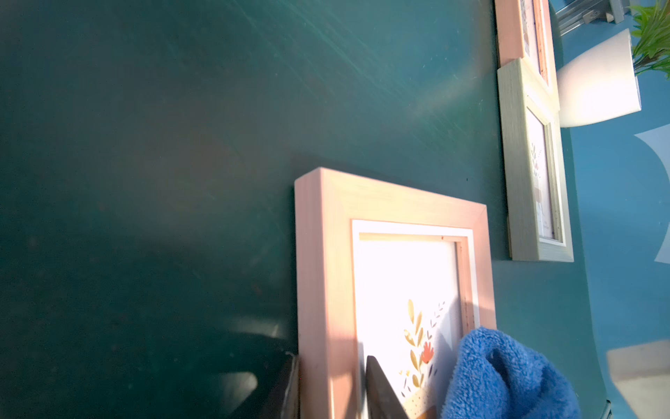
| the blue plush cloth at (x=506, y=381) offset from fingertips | 0.086 meters right, then 0.032 meters down, then 0.006 meters forward. |
